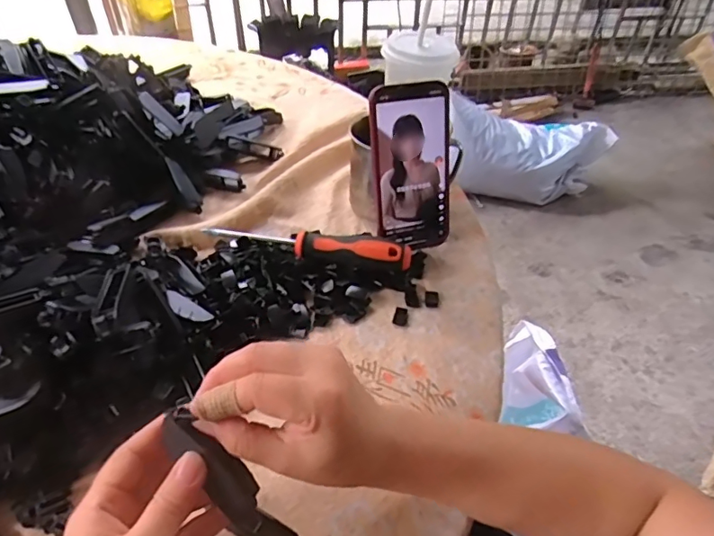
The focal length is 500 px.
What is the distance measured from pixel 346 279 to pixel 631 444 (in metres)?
1.017

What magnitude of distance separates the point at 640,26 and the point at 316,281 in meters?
1.682

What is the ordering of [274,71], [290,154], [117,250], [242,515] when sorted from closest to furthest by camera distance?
[242,515] → [117,250] → [290,154] → [274,71]

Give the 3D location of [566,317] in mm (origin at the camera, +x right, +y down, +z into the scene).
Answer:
(577, 137, 1379)

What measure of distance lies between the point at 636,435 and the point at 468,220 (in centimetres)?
92.6

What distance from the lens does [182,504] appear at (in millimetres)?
257

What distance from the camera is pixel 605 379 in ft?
4.162

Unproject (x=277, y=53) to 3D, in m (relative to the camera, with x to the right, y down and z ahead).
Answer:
(-0.295, -0.794, 1.858)

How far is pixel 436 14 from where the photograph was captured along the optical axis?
1815mm

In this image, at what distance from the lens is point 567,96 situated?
1843 mm

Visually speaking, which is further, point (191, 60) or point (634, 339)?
point (634, 339)

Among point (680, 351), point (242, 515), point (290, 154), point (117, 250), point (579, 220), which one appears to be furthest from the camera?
point (579, 220)

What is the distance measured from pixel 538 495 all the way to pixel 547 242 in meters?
1.296

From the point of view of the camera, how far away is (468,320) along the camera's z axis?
1.481ft

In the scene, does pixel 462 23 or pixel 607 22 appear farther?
pixel 462 23

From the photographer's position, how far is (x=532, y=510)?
0.320m

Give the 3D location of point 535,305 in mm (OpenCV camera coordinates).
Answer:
(499, 104, 1403)

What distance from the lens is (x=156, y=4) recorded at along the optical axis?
1.728 m

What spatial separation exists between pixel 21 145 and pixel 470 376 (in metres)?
0.461

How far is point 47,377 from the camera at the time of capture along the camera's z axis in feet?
1.105

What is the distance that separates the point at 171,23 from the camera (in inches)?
70.51

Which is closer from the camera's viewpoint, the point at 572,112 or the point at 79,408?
the point at 79,408

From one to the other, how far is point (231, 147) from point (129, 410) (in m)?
0.354
